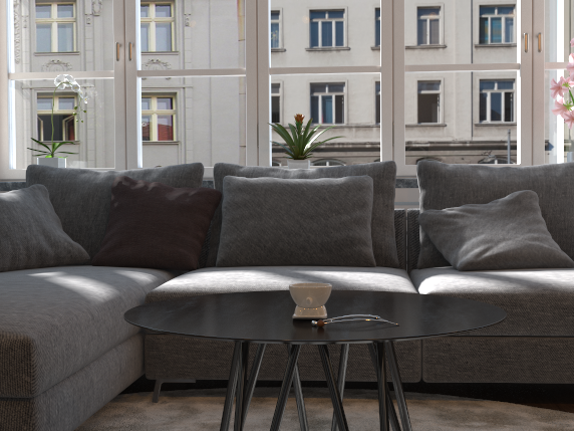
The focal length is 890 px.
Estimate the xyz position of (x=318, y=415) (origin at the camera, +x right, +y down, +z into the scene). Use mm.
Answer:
(103, 653, 2892)

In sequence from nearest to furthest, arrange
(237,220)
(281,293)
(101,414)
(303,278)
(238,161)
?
(281,293), (101,414), (303,278), (237,220), (238,161)

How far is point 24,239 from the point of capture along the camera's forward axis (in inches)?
141

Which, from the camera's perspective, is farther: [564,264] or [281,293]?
[564,264]

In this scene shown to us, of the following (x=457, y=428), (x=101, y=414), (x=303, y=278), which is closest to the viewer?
(x=457, y=428)

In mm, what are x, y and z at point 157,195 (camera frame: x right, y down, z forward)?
(-560, -86, 3825)

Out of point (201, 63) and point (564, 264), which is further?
point (201, 63)

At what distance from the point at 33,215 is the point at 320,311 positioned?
220 centimetres

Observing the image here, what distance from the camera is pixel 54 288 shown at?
2.83 metres

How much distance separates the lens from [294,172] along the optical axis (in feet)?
13.0

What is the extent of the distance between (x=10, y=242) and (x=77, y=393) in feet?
4.31

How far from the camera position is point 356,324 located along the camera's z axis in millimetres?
1775

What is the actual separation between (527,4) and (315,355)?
7.68 ft

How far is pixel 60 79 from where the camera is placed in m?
4.46

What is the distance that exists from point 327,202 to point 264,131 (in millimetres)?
949

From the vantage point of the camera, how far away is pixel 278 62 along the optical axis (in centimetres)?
6074

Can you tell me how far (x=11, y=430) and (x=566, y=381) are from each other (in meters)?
1.80

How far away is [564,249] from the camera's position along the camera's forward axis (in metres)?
3.68

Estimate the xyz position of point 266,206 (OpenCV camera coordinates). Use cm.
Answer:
(-9, -4, 373)

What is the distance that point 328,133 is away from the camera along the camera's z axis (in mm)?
59928

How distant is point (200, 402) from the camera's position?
10.1 feet

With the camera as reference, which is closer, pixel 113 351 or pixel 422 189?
pixel 113 351

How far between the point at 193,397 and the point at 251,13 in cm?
217
